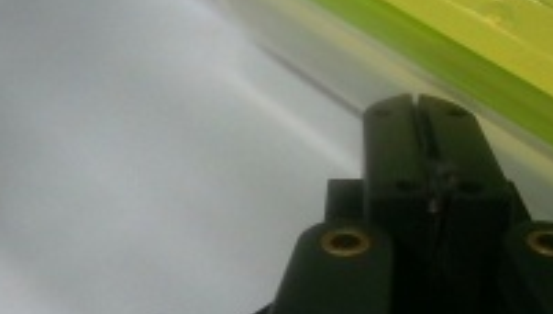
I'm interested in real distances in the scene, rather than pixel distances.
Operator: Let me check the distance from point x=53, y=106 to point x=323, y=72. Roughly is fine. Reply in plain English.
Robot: Going straight from point x=53, y=106 to point x=323, y=72 covers 3 in.
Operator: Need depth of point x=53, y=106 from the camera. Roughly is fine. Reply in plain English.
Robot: Measured from the camera, point x=53, y=106 is 7 in away.
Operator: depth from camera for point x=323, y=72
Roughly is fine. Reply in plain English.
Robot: Looking through the camera, point x=323, y=72 is about 6 in away.
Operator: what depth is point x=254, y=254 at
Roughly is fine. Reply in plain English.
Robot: The distance from the camera to point x=254, y=254 is 6 in.
